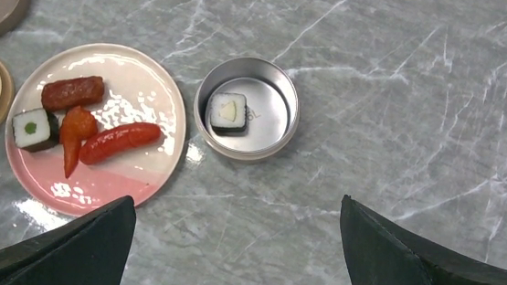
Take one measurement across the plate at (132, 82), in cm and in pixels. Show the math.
Physical span ≈ 20.9 cm
Edge pixels: (6, 145), (184, 111)
Span in the image = √((184 − 6)² + (145 − 111)²) = 181 px
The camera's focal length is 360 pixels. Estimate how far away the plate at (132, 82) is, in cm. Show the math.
Distance = focal length × physical span ÷ span in the image = 360 × 20.9 ÷ 181 = 41.6 cm
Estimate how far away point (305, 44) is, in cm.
46.1
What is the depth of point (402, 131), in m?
0.444
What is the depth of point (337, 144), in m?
0.438
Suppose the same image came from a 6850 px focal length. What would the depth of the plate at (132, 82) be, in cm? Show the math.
Distance = focal length × physical span ÷ span in the image = 6850 × 20.9 ÷ 181 = 791.0 cm
